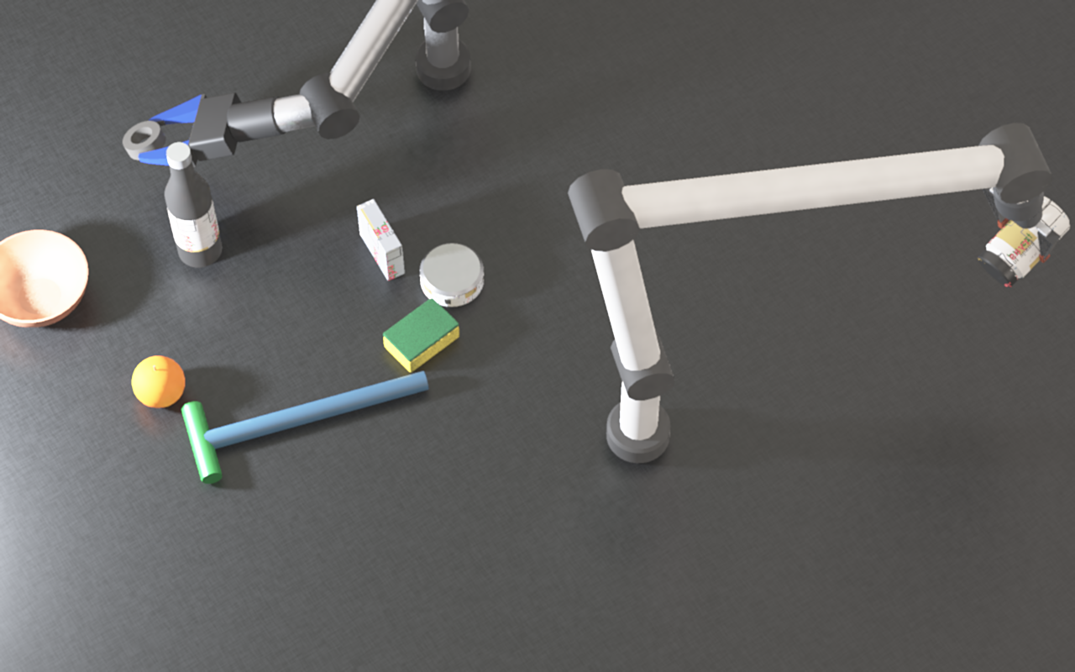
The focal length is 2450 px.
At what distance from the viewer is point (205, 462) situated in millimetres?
3156

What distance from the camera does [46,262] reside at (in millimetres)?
3328

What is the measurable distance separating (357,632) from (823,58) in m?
1.094

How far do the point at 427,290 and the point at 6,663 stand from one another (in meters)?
0.736

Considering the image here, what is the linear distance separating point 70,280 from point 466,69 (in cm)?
63.1

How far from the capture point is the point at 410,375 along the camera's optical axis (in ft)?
10.593

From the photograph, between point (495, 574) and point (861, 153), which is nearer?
point (495, 574)

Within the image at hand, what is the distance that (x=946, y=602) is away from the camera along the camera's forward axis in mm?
3081

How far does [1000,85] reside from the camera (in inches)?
137.43

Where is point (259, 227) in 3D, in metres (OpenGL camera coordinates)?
(-0.382, 0.149, -3.372)

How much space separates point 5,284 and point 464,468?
680mm

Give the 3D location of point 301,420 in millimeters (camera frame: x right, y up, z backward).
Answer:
(-308, -110, -3196)

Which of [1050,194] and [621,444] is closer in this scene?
[621,444]

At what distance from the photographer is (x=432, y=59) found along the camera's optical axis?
3.455m

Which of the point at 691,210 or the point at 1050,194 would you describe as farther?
the point at 1050,194

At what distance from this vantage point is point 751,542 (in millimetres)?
3125

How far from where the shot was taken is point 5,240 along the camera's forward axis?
3296 mm

